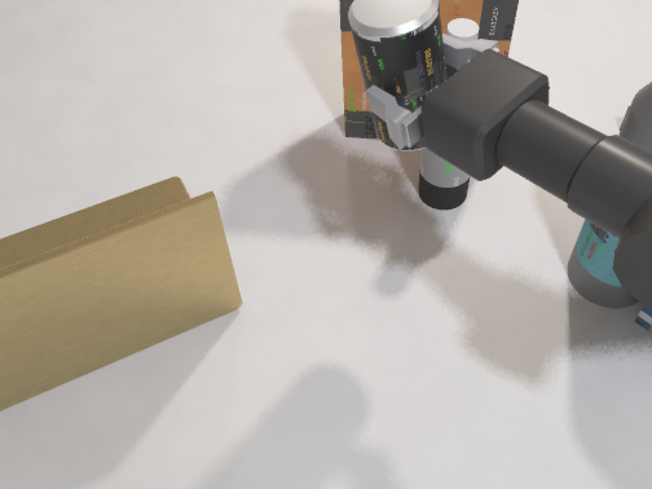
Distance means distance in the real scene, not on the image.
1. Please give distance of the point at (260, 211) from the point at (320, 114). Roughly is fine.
The distance separating the point at (260, 211) and the point at (320, 114) is roughly 7 inches.
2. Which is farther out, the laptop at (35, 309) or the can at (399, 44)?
Between the laptop at (35, 309) and the can at (399, 44), the greater distance from the camera belongs to the laptop.
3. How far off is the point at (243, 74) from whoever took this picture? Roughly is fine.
Looking through the camera, the point at (243, 74) is about 38 inches away.
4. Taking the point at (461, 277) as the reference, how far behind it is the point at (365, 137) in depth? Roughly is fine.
The front-to-back separation from the point at (461, 277) back to the point at (365, 137) is 6 inches.
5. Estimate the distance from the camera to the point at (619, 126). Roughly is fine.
As far as I can tell, the point at (619, 126) is 34 inches from the camera.
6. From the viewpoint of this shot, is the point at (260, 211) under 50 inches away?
Yes.
